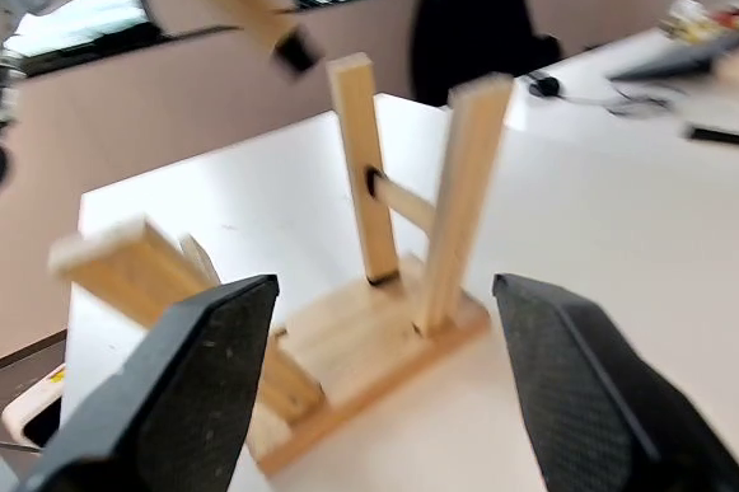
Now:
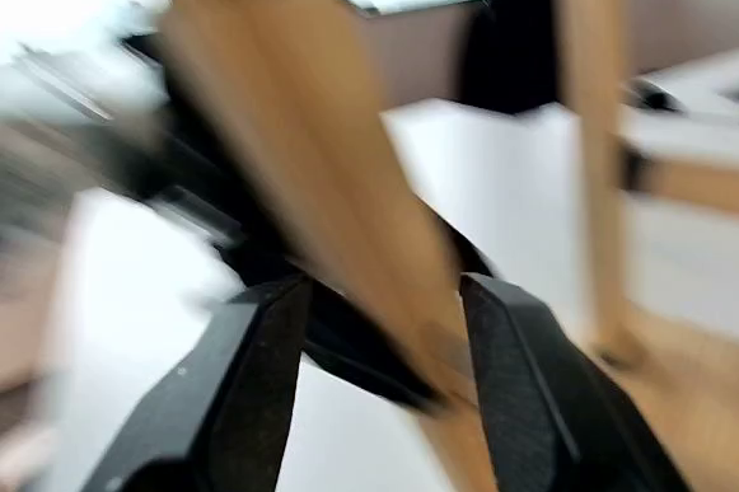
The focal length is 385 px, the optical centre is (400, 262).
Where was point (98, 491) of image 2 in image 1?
on the gripper
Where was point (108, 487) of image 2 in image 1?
on the gripper
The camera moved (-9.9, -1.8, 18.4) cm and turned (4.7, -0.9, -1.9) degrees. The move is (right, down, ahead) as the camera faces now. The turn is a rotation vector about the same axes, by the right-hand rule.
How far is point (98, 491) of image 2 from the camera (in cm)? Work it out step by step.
Match in image 1: it moves with the camera, so can't triangulate
Estimated depth ≈ 5.2 cm
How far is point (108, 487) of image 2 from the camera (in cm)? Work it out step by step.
Match in image 1: it moves with the camera, so can't triangulate
Estimated depth ≈ 5.2 cm
